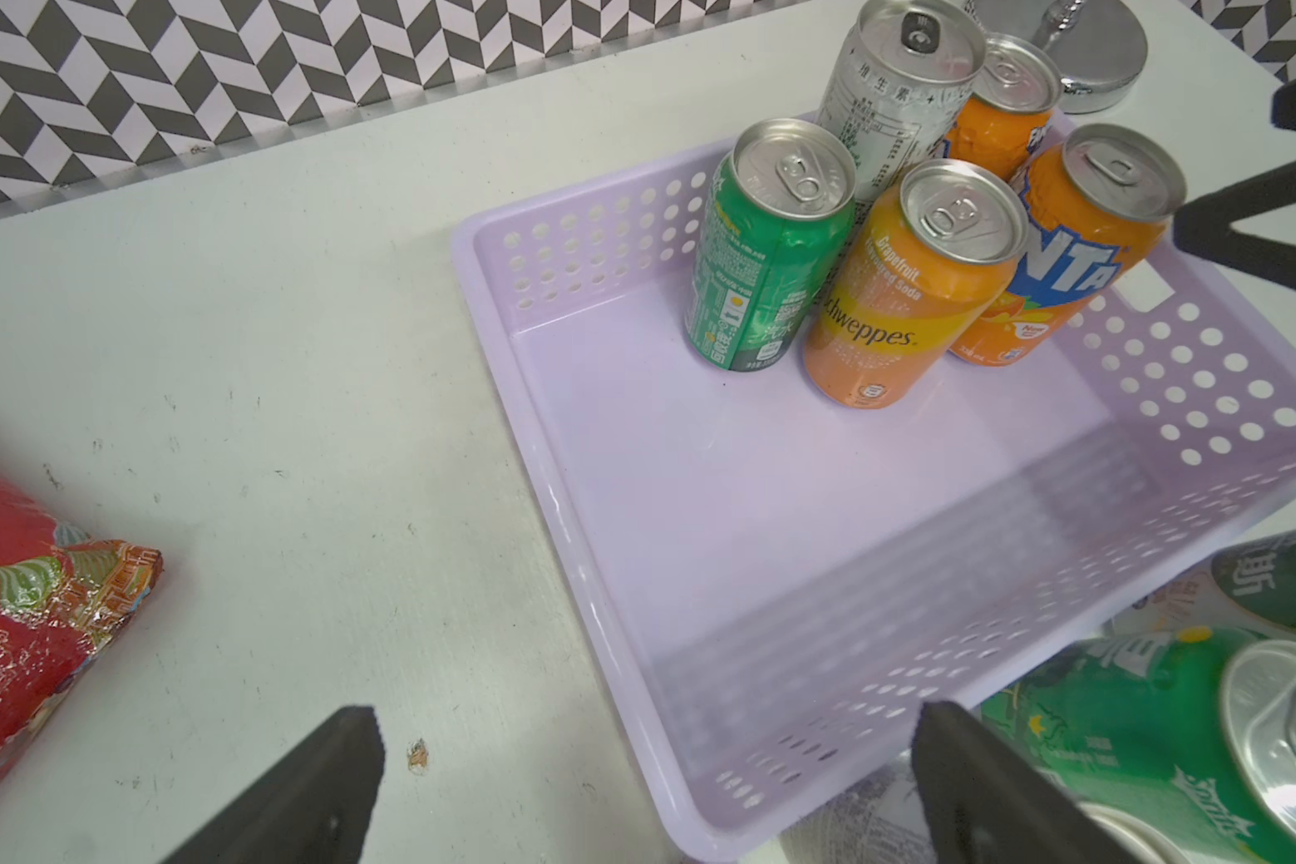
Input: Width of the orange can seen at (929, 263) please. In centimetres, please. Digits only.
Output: 6.0
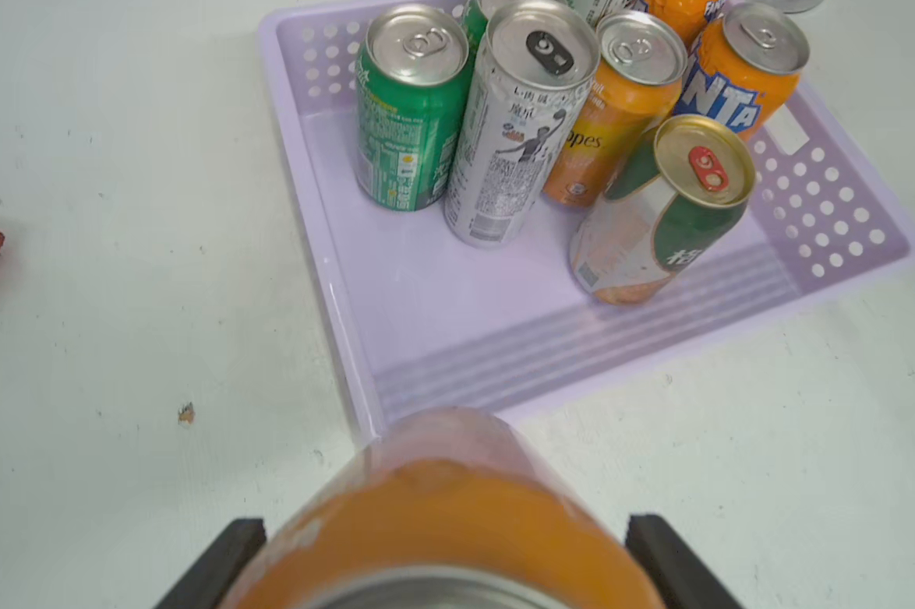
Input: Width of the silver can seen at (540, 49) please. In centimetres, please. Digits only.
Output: 5.2
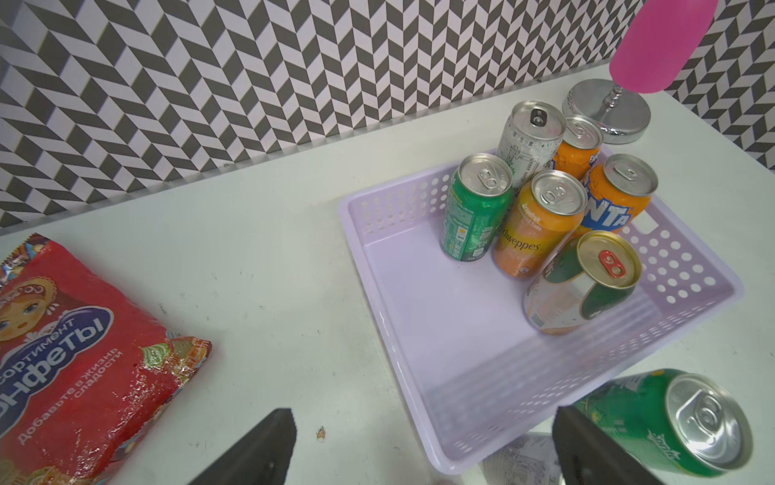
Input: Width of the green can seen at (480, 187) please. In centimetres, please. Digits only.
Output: 6.2
